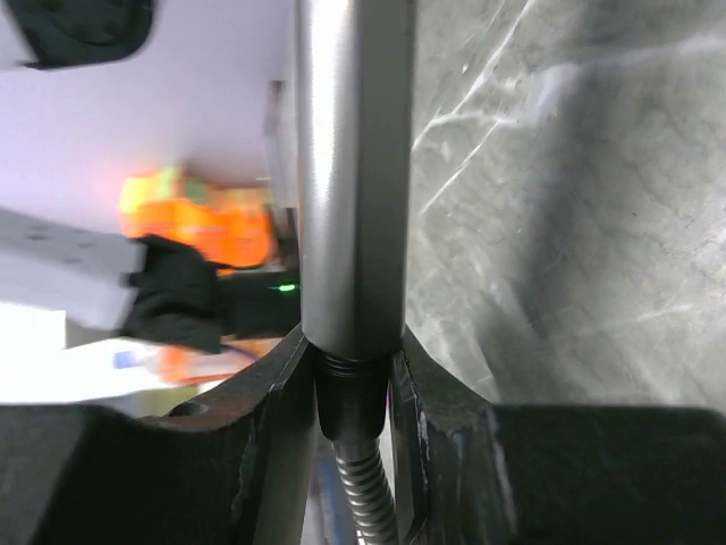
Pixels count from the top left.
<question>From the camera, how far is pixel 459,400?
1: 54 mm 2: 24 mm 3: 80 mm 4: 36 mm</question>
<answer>3</answer>
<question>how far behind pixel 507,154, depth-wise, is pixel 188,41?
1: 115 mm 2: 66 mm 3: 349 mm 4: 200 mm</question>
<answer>3</answer>
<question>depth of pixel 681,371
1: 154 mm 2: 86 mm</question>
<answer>2</answer>
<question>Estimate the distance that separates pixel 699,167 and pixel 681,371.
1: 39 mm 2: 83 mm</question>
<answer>1</answer>
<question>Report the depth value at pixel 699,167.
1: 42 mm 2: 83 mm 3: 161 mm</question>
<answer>2</answer>
